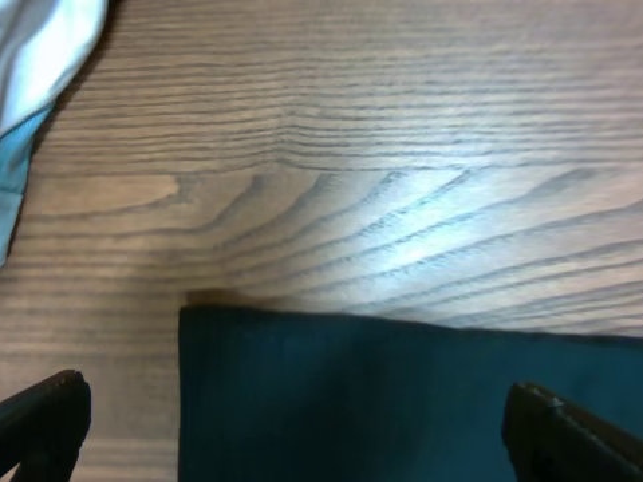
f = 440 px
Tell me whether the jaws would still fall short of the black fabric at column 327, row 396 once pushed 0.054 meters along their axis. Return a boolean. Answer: true
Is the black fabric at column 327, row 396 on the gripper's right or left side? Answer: right
